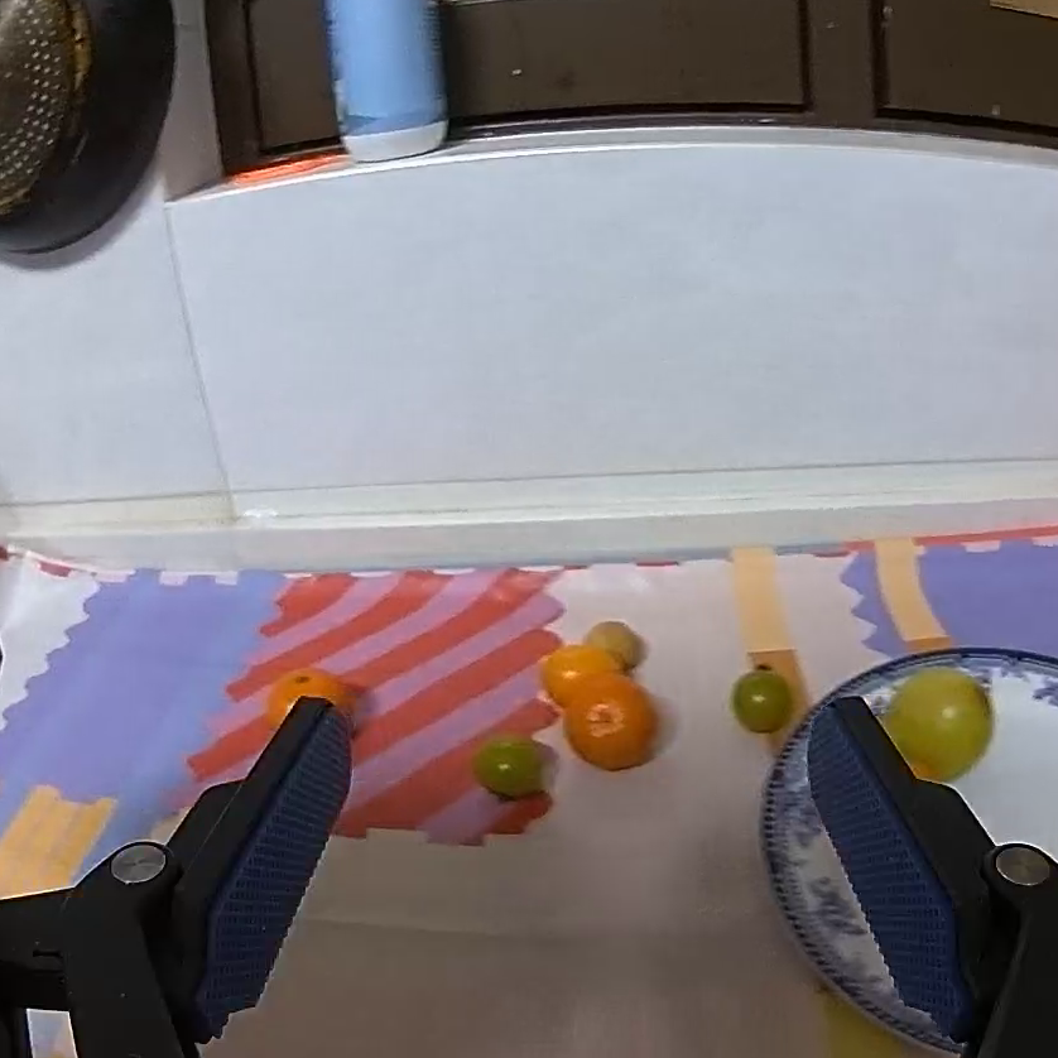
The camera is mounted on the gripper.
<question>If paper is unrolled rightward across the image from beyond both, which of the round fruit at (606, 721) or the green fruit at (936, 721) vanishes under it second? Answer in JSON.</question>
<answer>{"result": "the green fruit"}</answer>
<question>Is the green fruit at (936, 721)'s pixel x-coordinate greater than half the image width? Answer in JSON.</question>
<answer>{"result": "yes"}</answer>
